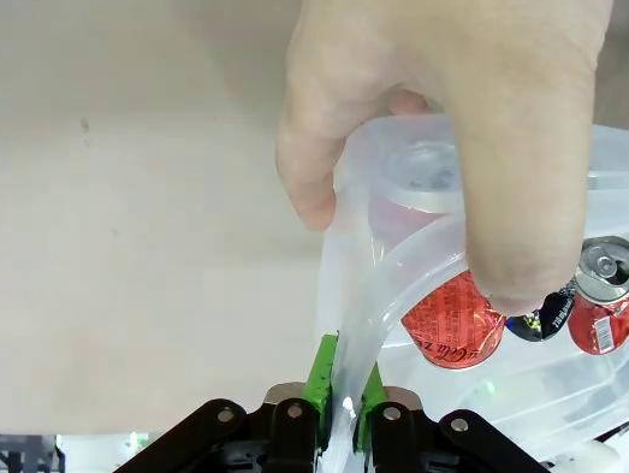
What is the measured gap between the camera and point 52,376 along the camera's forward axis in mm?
398

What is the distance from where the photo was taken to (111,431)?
49.2 centimetres

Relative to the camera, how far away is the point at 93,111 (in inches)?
9.75

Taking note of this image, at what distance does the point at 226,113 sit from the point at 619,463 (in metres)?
0.906

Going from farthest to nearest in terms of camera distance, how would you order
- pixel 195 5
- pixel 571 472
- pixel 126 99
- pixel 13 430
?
pixel 571 472, pixel 13 430, pixel 126 99, pixel 195 5

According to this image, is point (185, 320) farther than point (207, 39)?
Yes

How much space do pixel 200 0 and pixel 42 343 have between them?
34.5 centimetres

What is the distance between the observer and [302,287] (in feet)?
1.279

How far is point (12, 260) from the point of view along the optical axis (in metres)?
0.299

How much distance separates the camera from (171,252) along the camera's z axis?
332 mm

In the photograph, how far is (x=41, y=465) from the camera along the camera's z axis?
6.727ft

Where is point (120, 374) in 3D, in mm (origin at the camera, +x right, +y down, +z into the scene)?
(-208, 145, 418)

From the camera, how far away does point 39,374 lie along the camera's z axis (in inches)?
15.43

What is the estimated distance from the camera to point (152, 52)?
0.235m

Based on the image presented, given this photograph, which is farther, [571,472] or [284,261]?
[571,472]

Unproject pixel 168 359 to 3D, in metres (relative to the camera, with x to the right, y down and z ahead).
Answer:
(-0.149, 0.124, 0.416)

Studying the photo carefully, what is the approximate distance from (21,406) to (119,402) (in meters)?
0.137

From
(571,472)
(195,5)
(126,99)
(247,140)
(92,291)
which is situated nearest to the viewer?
(195,5)

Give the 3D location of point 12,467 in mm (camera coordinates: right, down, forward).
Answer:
(-1915, 1421, 1990)

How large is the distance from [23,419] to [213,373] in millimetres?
283

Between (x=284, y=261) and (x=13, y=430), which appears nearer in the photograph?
(x=284, y=261)

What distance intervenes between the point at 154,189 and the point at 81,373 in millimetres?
250

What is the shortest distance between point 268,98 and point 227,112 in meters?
0.028
